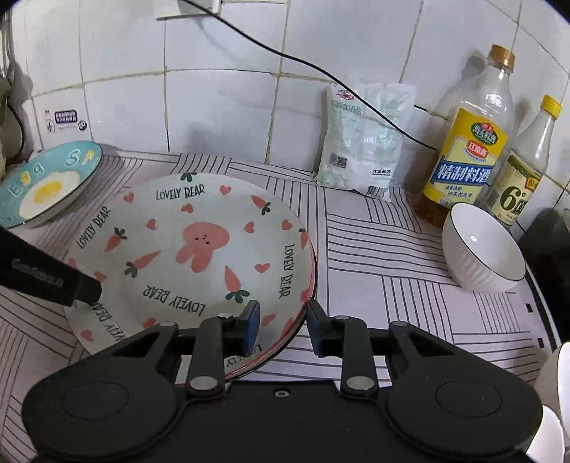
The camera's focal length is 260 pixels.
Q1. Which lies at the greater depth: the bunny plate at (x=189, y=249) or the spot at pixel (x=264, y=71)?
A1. spot at pixel (x=264, y=71)

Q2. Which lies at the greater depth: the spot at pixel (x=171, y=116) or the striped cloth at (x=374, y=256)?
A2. spot at pixel (x=171, y=116)

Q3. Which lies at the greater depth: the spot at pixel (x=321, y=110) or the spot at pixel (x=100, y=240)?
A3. spot at pixel (x=321, y=110)

